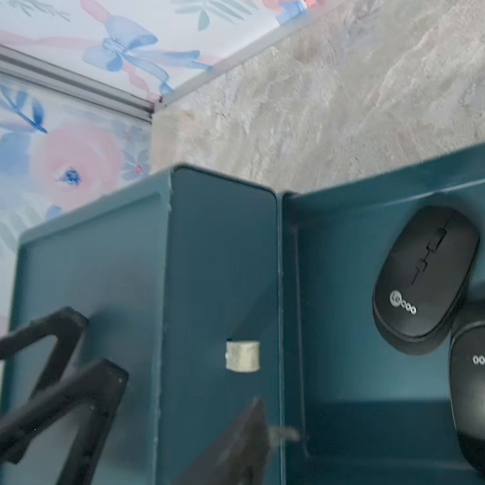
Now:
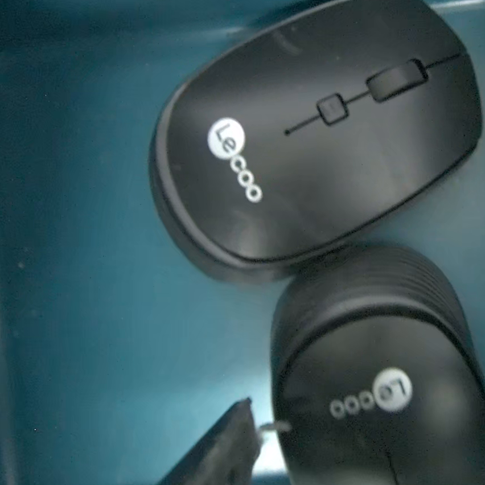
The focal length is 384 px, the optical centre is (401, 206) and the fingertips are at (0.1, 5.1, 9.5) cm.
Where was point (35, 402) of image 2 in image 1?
[309, 371]
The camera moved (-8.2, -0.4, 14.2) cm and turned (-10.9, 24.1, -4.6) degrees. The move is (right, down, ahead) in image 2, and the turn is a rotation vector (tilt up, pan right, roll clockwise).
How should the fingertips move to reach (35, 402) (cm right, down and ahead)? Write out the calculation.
Match in image 1: (309, 371)
Lens distortion: small, but non-square pixels can throw off triangulation
Estimated depth ≈ 13.1 cm
Right of the camera ≈ -12.5 cm
Down from the camera ≈ 6.3 cm
Offset = (right, down, depth) − fingertips = (-12.5, 6.3, 13.1) − (0.1, 5.1, 9.5) = (-12.6, 1.2, 3.6) cm
Between the fingers? no
